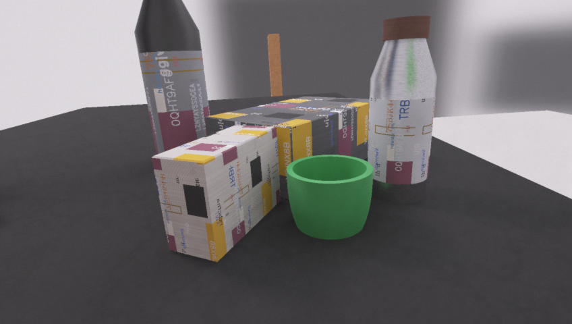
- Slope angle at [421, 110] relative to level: 90 deg
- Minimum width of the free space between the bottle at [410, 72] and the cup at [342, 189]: 2 centimeters
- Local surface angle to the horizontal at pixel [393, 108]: 90 deg
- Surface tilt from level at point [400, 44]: 70 deg
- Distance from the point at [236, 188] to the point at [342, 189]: 6 centimeters
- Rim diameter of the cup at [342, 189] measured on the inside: 5 centimeters
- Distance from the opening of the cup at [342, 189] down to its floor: 3 centimeters
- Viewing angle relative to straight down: 72 deg
